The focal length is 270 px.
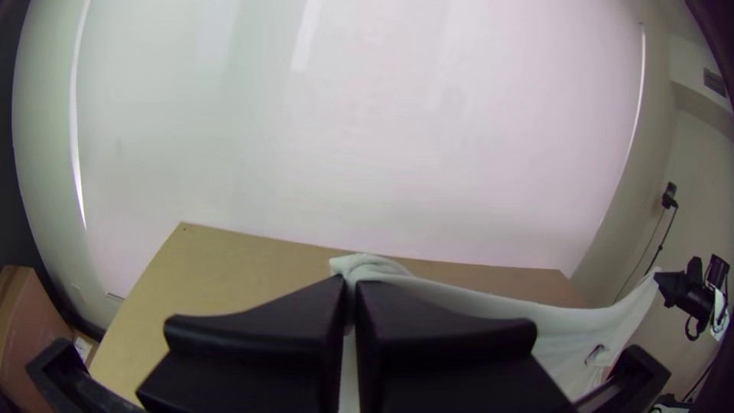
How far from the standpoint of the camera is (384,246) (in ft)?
2.05

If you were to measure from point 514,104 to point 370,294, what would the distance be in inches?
24.85

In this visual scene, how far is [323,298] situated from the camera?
7.1cm

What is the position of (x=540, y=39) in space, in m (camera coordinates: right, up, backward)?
(0.472, 0.423, -0.419)

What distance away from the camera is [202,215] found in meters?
0.53

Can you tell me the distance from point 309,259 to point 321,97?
0.32 meters

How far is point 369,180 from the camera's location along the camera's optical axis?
54.6cm

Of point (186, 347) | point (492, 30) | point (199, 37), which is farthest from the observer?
point (492, 30)

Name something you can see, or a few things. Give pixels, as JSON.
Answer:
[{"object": "t-shirt", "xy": [488, 304]}]

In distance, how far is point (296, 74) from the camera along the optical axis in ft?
1.41

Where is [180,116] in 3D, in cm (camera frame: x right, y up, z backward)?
(-33.8, 18.7, -42.6)

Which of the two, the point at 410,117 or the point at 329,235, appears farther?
the point at 329,235

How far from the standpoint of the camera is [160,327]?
28.7 cm

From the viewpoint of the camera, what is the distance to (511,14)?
1.283 ft

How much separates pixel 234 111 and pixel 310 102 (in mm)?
146

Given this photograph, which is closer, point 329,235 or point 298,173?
point 298,173

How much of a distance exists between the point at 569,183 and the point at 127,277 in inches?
55.77

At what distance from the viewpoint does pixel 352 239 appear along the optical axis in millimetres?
602
